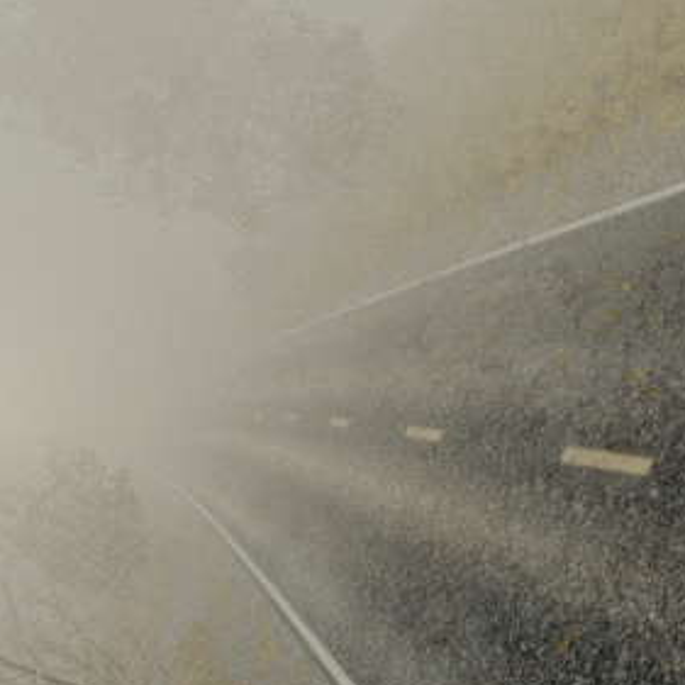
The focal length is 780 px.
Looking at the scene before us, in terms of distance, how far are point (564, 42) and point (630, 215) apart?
7.73 meters

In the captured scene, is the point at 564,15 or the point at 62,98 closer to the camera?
the point at 564,15

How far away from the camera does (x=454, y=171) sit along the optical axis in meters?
18.6

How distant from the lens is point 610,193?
438 inches

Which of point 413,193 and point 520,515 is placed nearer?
point 520,515

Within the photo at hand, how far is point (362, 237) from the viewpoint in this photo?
2554cm

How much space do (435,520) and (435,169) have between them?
1399 cm

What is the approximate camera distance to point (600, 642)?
602cm

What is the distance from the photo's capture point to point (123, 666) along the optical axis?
14367mm

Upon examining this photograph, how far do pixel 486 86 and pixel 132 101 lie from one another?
39.2 feet

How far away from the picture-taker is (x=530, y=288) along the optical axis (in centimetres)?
1143

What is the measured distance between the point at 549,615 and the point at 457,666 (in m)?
1.54

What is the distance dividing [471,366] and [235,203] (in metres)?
20.7

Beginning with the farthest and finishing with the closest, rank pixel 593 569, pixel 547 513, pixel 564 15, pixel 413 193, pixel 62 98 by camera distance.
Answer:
pixel 62 98, pixel 413 193, pixel 564 15, pixel 547 513, pixel 593 569

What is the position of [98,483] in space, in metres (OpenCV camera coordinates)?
(-8.42, 5.14, 29.15)

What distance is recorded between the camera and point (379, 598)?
10.5 meters

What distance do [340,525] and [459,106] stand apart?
1504 centimetres

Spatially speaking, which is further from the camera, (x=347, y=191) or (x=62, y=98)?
(x=347, y=191)

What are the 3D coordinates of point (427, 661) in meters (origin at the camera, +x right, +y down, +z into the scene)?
(0.98, 3.60, 8.48)

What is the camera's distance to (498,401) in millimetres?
10238

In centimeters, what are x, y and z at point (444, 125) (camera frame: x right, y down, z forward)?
(330, -660, 2440)

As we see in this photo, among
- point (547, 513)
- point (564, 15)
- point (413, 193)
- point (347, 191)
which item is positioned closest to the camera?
point (547, 513)
